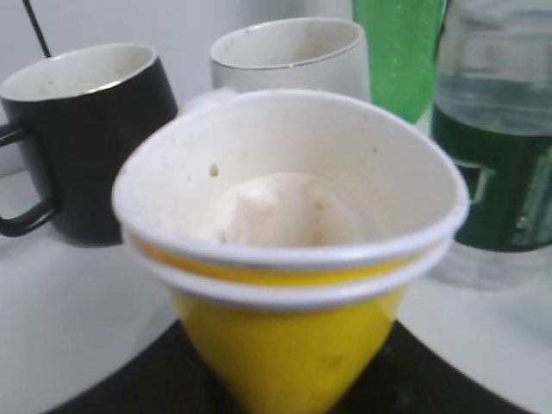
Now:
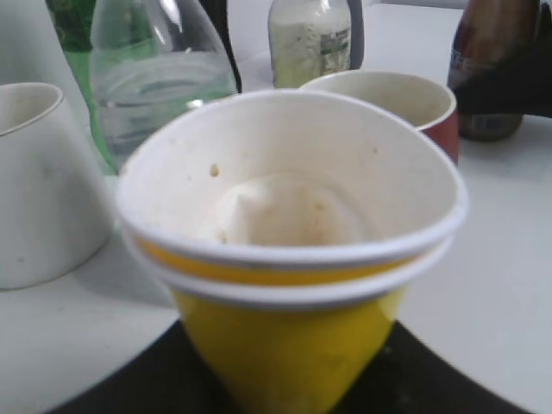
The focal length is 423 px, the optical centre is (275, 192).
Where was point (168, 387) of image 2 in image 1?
on the gripper
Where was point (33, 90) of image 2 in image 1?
[322, 25]
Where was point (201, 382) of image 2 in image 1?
on the gripper
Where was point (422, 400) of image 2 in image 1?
on the gripper
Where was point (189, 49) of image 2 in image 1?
out of view
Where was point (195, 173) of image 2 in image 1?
moved
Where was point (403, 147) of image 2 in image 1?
moved
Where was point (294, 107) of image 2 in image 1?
moved
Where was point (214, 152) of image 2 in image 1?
moved
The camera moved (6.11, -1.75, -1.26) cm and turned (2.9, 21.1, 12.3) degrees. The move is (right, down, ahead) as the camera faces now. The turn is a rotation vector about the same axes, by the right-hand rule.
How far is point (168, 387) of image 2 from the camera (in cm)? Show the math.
Match in image 1: it moves with the camera, so can't triangulate
Depth ~ 6.8 cm
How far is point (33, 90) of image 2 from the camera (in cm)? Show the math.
Match in image 1: (322, 25)
Lens distortion: small
Without the rotation = (322, 25) rotated by (-2.9, -21.1, -12.3) degrees = (129, 54)
Shift in x = 129 - 33 = 96 px
Pixels from centre = 129 - 275 = -146 px
Depth = (focal length * move right - pixels from centre * move ahead) / shift = (423 * 6.11 - (-146) * (-1.26)) / 96 = (2584.53 - 183.96) / 96 = 2400.57 / 96 = 25.0 cm
